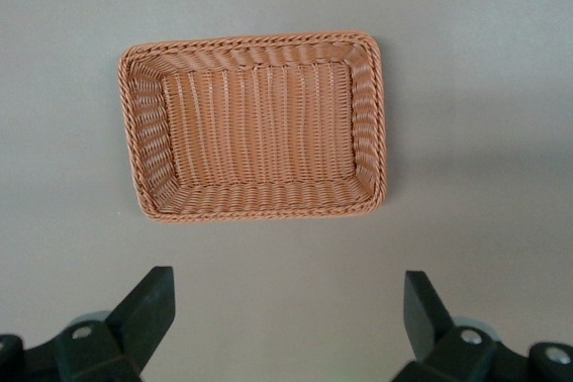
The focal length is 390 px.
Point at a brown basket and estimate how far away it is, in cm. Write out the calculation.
Position in the image: (247, 126)
Edges: (128, 134), (383, 121)
Size in pixels = √((383 − 128)² + (134 − 121)²) = 255 px
Actual size ≈ 34.4 cm
Depth = focal length × actual size / size in pixels = 390 × 34.4 / 255 = 52.6 cm
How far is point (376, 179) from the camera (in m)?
0.530
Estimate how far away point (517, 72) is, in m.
0.561
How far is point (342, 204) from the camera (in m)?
0.546
